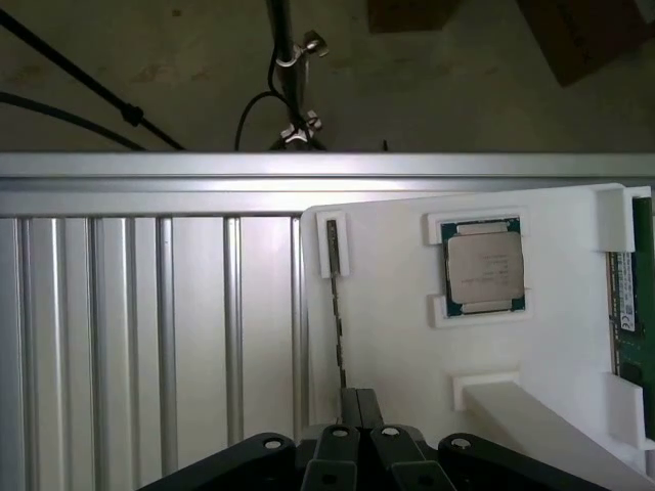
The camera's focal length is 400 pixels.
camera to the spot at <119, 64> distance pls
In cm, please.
106.8 cm
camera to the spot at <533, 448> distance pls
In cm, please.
15.8 cm
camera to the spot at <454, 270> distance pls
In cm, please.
22.2 cm
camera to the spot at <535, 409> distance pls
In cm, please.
19.3 cm
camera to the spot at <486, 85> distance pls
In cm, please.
110.8 cm
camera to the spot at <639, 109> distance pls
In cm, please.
112.9 cm
